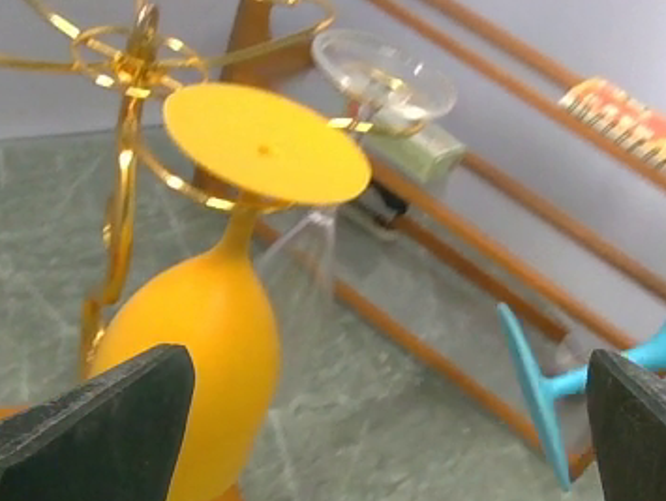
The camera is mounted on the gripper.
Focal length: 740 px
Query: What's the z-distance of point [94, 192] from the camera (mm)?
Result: 764 millimeters
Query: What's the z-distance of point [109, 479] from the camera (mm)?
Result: 115 millimeters
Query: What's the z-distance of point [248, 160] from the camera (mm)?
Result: 255 millimeters
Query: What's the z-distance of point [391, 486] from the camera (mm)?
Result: 593 millimeters
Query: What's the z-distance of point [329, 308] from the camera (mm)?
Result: 739 millimeters
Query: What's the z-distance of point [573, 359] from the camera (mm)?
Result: 737 millimeters
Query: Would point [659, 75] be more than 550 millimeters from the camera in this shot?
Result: yes
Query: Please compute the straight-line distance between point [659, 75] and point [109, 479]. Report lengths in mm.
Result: 812 millimeters
